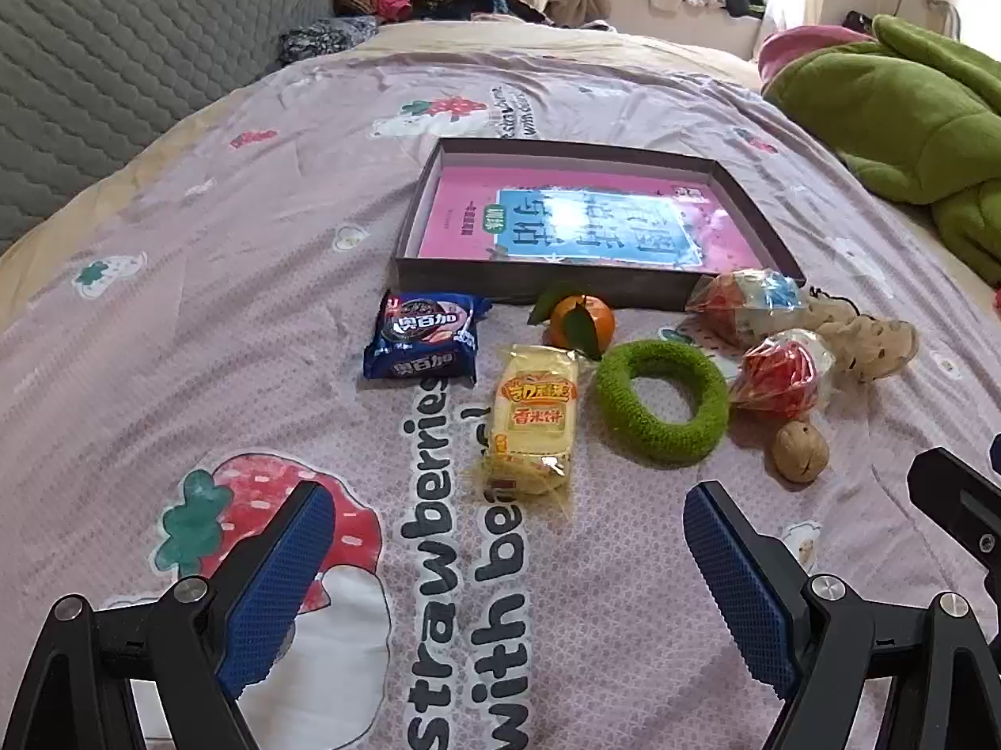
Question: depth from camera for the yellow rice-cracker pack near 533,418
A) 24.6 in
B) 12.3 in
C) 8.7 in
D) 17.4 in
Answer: C

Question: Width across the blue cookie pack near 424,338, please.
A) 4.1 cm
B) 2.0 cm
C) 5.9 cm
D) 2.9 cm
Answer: C

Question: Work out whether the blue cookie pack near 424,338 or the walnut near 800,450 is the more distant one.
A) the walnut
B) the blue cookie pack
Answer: B

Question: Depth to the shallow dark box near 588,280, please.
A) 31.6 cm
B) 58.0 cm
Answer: A

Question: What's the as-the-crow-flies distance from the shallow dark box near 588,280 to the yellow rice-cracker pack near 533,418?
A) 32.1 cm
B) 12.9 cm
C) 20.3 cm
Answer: B

